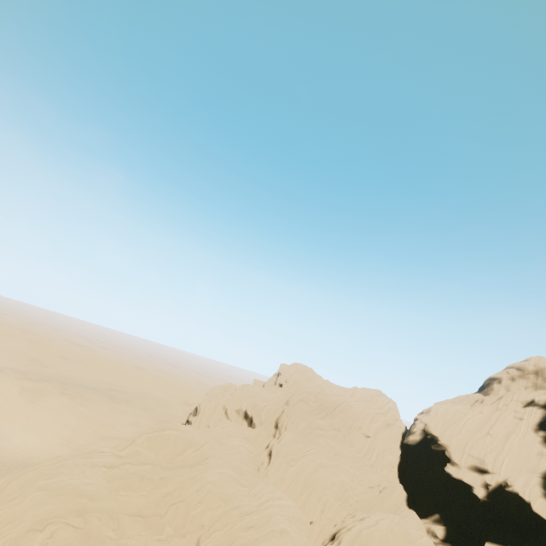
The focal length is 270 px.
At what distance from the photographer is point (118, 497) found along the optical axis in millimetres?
27328

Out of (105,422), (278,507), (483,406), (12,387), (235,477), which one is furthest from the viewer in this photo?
(105,422)

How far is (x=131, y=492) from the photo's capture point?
28.3 meters

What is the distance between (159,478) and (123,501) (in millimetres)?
3844

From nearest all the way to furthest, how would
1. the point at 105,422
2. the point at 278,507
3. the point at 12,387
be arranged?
the point at 278,507, the point at 12,387, the point at 105,422

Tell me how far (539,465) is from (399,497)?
744 inches

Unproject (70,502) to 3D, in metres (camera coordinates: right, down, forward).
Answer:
(-18.49, 20.90, 24.91)

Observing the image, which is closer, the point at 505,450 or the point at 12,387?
the point at 505,450

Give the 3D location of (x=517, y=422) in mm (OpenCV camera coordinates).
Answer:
(33155, 20309, 37031)

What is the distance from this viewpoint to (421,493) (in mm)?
40562

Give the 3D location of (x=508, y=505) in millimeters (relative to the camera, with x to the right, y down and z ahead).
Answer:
(26312, 26026, 30562)

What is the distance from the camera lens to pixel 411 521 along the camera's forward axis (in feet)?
121

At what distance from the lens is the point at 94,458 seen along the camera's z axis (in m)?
30.1

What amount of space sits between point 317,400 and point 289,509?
19.6 meters

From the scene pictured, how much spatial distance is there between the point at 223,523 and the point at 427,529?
28.5 metres

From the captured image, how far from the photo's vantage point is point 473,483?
1350 inches

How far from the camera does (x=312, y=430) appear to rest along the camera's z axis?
4359cm

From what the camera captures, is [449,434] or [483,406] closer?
[449,434]

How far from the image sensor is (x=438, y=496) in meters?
38.3

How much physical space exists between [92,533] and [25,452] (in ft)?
95.3

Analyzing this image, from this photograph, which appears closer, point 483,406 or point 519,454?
point 519,454

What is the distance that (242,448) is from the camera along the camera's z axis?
41000mm

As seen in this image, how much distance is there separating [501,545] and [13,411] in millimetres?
72292
